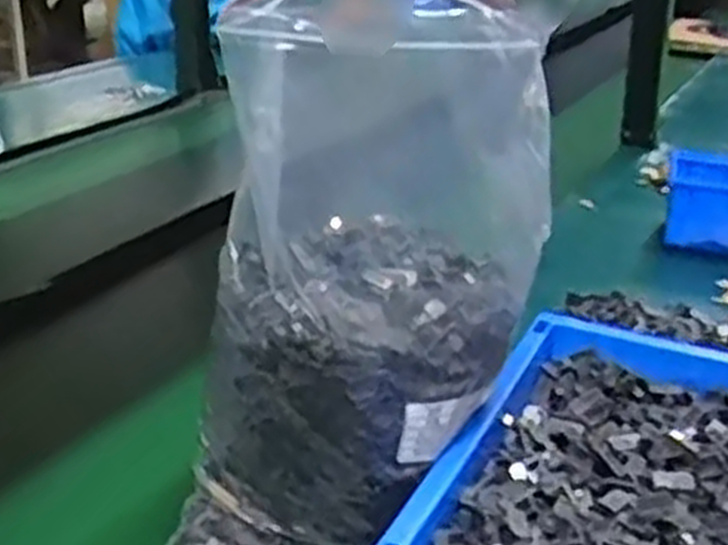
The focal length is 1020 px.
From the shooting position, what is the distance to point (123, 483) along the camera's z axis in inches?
22.57

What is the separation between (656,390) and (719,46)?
68.53 inches

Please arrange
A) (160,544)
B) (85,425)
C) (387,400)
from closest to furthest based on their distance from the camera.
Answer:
(387,400)
(160,544)
(85,425)

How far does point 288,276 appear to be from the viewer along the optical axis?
0.482 metres

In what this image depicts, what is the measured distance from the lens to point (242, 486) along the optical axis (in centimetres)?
53.5

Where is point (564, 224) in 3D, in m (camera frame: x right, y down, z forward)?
(0.215, -0.052, 1.100)

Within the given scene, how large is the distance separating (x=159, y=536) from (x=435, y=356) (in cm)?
18.3

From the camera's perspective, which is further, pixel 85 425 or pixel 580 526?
pixel 85 425

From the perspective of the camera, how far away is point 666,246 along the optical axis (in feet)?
3.432

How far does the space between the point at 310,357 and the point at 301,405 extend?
0.096 ft

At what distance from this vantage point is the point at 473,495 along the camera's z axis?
53.2cm

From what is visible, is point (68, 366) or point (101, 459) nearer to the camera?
point (101, 459)

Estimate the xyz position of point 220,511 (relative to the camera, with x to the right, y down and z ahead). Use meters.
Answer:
(-0.076, 0.126, 0.543)

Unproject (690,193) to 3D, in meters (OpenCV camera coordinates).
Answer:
(0.313, -0.076, 0.984)

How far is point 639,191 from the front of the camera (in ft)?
3.922

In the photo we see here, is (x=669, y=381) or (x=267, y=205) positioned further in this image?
(x=669, y=381)

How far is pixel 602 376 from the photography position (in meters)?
0.649

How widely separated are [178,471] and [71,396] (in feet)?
0.343

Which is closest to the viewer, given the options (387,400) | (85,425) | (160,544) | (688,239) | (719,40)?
(387,400)

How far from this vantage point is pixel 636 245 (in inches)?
42.15

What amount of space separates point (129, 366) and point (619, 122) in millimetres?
863

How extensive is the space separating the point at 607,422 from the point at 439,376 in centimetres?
15.6

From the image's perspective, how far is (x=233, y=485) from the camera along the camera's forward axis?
0.538 meters
